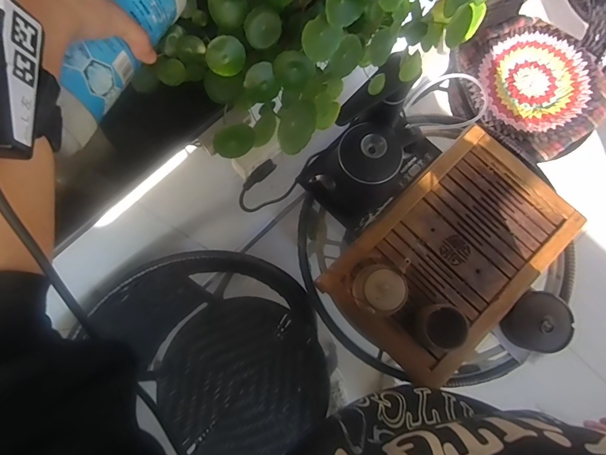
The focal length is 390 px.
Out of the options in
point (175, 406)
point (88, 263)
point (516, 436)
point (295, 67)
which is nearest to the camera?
point (516, 436)

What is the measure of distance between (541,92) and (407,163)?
1.999 feet

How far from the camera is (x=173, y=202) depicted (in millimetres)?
1273

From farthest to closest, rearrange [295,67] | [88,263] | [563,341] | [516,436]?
[88,263] → [563,341] → [295,67] → [516,436]

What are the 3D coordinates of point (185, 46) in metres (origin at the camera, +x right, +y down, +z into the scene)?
(-0.120, -0.184, 0.395)

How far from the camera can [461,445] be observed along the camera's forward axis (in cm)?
27.3

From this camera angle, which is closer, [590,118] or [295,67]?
[295,67]

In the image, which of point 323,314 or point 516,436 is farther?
point 323,314

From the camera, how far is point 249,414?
931 millimetres

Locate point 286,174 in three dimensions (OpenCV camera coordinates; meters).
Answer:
(-0.037, -0.116, 0.849)

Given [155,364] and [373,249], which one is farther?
[155,364]

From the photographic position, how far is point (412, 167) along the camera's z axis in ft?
2.63

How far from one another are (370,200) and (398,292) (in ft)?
0.66

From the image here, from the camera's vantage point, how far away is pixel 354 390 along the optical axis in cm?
124.7

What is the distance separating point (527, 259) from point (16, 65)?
0.82 meters

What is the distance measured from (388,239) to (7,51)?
0.66m

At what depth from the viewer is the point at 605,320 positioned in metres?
1.48

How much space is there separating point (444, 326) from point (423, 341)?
7.1 centimetres

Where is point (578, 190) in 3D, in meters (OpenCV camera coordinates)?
(1.069, -0.143, 1.533)

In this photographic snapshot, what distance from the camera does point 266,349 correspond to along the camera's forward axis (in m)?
0.97

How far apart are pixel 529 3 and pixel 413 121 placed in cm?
136.7

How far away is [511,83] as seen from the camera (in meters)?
1.13

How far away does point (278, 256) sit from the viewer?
1435 millimetres
